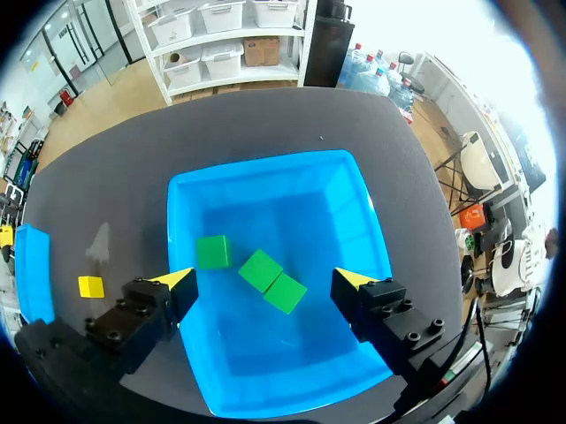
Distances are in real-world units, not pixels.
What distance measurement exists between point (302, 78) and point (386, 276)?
1491mm

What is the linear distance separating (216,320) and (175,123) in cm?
29.6

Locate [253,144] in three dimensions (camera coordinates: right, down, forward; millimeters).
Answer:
(-25, -84, 245)

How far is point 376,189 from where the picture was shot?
227 mm

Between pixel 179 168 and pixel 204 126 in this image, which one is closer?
pixel 179 168

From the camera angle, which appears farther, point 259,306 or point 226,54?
point 226,54

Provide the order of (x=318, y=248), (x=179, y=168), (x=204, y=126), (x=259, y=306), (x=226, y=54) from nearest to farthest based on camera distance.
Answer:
(x=259, y=306) → (x=318, y=248) → (x=179, y=168) → (x=204, y=126) → (x=226, y=54)

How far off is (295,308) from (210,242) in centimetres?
11.1

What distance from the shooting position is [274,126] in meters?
0.257

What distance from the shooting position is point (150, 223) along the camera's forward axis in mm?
205

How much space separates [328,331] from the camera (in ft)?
0.543

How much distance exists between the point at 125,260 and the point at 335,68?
1.659 meters

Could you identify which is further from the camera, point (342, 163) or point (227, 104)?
point (227, 104)

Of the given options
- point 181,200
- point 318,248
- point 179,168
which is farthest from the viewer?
point 179,168

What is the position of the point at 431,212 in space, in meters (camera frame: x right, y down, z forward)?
(0.255, 0.010, 0.219)

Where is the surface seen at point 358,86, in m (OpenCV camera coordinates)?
(0.638, -0.885, 1.058)

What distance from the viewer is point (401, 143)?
261mm

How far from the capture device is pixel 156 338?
5.4 centimetres

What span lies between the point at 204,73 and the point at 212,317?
60.12 inches

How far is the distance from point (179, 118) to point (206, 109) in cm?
4.9

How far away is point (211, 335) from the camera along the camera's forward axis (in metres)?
0.146

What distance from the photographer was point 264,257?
0.524 feet

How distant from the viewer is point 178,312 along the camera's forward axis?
8.0 cm
